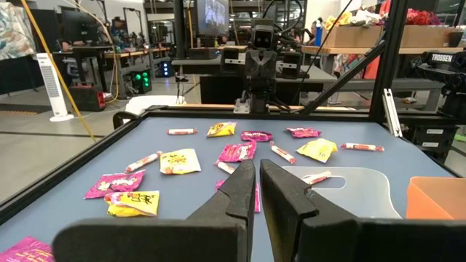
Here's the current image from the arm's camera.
Is the yellow candy packet seen at 317,149 on the right-hand or left-hand side of the magenta packet seen at 117,182 in this picture?
A) right B) left
Answer: A
Will the fingertips stop short of the yellow candy packet seen at 317,149 if the gripper is pushed forward 20 cm?
A) Yes B) No
Answer: A
